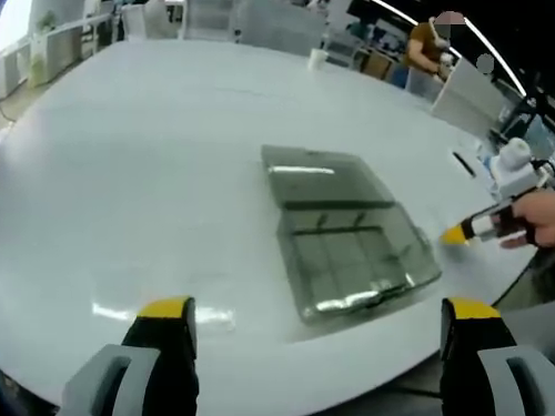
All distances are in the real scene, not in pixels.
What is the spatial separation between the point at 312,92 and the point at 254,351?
633 millimetres

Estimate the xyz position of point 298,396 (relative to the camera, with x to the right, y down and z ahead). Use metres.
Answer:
(0.009, 0.161, 0.153)

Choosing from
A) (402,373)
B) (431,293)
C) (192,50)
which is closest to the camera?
(402,373)

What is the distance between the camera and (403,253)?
0.875ft

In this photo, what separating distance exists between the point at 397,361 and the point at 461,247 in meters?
0.258

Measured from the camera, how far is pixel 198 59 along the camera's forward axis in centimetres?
62.1

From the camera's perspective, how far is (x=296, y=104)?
20.29 inches

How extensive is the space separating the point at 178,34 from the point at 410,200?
210.4cm

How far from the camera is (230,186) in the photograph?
296 millimetres

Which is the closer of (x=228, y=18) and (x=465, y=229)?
(x=465, y=229)

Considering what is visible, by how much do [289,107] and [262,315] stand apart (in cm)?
44.2

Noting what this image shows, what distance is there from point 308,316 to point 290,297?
0.083ft

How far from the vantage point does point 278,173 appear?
11.58 inches

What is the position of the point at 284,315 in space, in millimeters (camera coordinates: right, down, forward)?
(4, 100, 204)

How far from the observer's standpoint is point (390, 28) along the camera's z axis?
343.9 centimetres

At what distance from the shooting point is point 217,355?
0.166 meters

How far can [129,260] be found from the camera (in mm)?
200

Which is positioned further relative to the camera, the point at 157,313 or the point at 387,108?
the point at 387,108

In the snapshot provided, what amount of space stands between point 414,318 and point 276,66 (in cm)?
83.1

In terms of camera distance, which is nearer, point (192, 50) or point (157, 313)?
point (157, 313)

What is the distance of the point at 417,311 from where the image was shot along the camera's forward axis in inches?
8.91

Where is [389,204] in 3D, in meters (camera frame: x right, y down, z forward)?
(0.143, -0.004, 0.280)

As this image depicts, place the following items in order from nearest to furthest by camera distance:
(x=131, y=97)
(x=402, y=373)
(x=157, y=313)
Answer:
(x=157, y=313), (x=402, y=373), (x=131, y=97)
